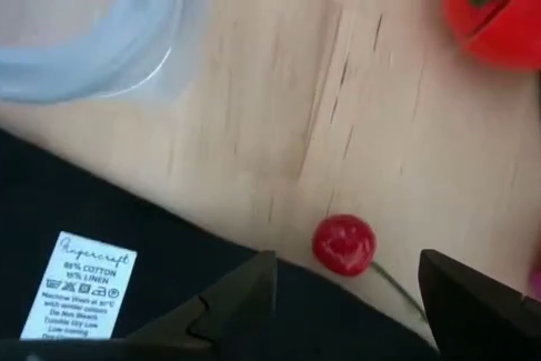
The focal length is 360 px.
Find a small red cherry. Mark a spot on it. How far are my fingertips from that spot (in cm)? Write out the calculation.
Where the fingertips would meet: at (354, 266), depth ≈ 10.9 cm
Small red cherry: at (344, 244), depth ≈ 13.4 cm
Ahead = object depth − fingertip depth = 13.4 − 10.9 = 2.5 cm
Right of the fingertips ≈ -0.1 cm
Down from the fingertips ≈ -0.4 cm
Total distance = √(ahead² + right² + down²) = √(2.5² + (-0.1)² + (-0.4)²) = 2.5 cm
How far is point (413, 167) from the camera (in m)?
0.152
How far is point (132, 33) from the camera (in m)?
0.132
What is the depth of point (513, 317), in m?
0.067
